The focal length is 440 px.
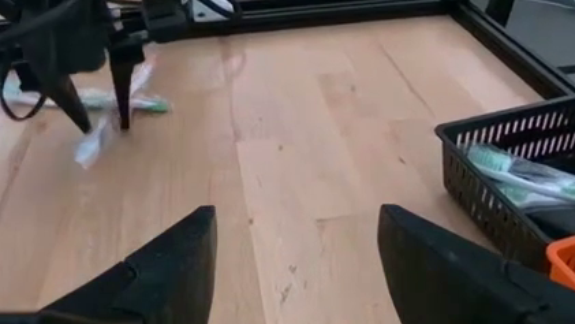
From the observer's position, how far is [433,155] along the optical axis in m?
0.378

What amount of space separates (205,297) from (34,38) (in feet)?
0.836

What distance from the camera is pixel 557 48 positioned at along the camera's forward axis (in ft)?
7.502

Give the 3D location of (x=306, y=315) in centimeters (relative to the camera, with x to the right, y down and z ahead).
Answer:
(1.1, 9.1, 26.9)

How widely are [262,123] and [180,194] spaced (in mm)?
110

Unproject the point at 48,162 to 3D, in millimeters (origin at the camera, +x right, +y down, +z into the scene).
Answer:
(-206, 0, 364)

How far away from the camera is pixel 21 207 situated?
1.069 ft

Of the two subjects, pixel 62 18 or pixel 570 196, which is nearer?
pixel 62 18

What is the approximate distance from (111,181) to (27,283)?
10.0 centimetres

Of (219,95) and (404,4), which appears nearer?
(219,95)

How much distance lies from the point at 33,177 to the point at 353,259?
10.42 inches

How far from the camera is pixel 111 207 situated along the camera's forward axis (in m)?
0.329

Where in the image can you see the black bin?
(559,166)

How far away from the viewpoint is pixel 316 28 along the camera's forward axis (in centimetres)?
55.4

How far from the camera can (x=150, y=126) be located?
0.404 meters

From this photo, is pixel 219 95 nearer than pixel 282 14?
Yes

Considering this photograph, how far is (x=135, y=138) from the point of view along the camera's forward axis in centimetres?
39.0

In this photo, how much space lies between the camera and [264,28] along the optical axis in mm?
546
